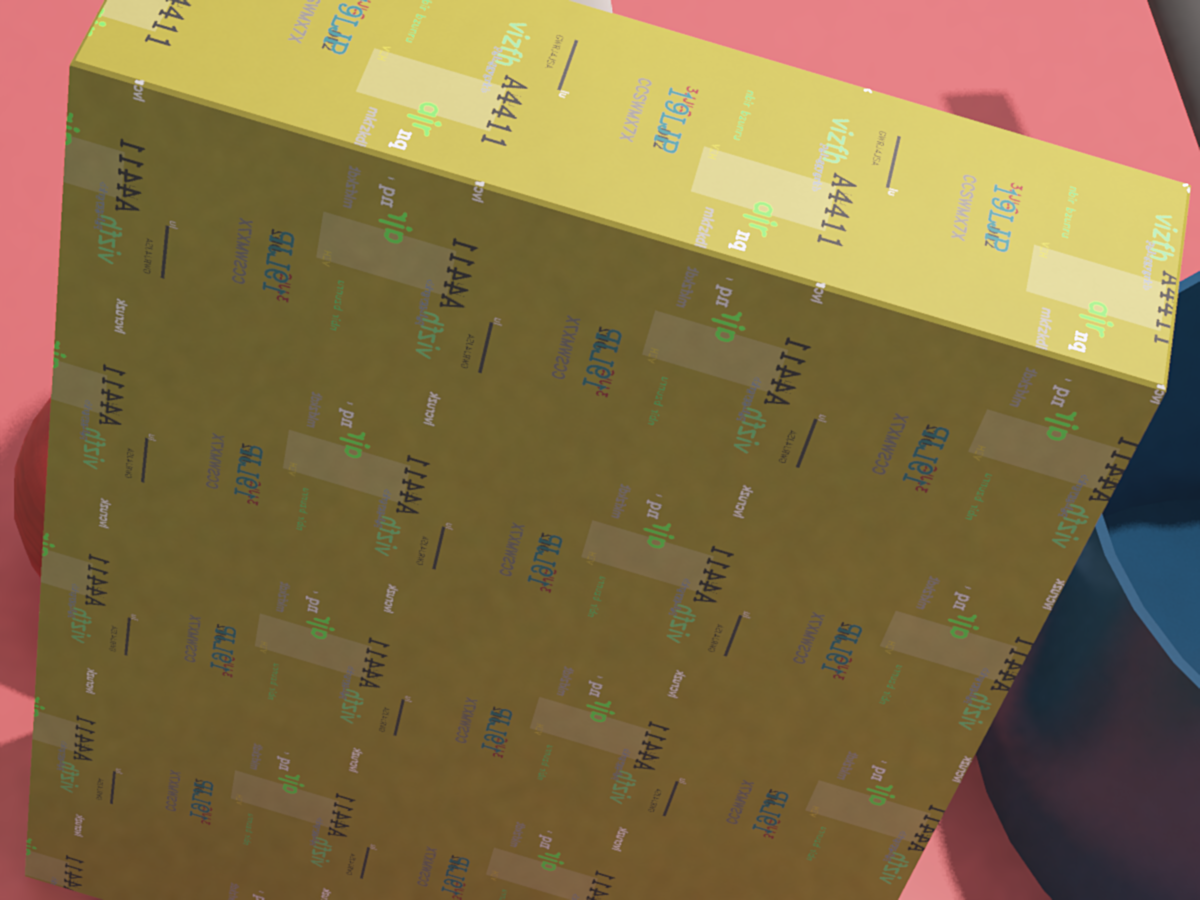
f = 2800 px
does point (874, 541) sit further than 30 centimetres away from the lens
Reply YES or NO. YES
Say which is nearer to the lens: point (369, 762) or point (353, 299). Point (353, 299)
Now find how far point (874, 541) is from point (133, 196). No need to be exact. Approximately 16 centimetres
between point (151, 566) and point (1153, 450) which is further from camera Point (1153, 450)
